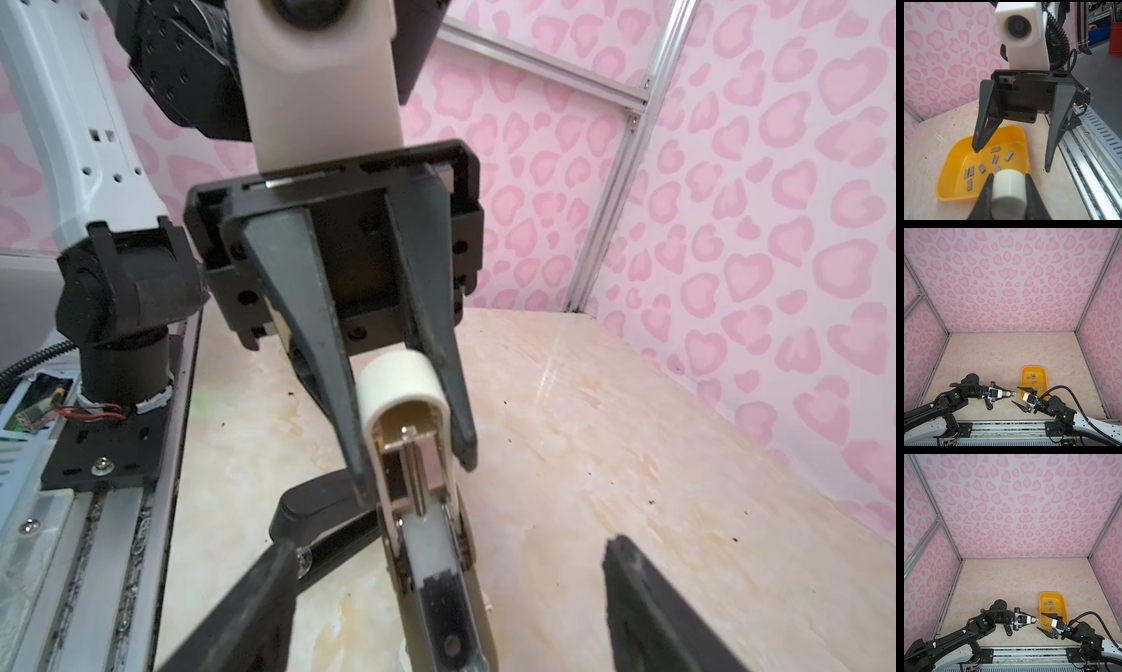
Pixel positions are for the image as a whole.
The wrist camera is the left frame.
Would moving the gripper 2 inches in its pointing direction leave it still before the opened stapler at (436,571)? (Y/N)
N

